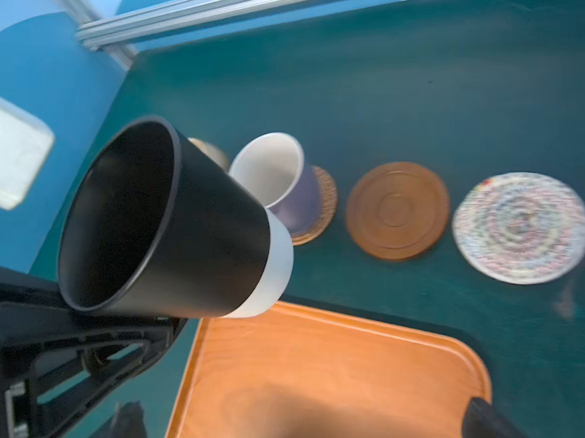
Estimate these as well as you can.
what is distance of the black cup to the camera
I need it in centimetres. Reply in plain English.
The black cup lies at roughly 12.7 cm from the camera.
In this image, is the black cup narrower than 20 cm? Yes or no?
yes
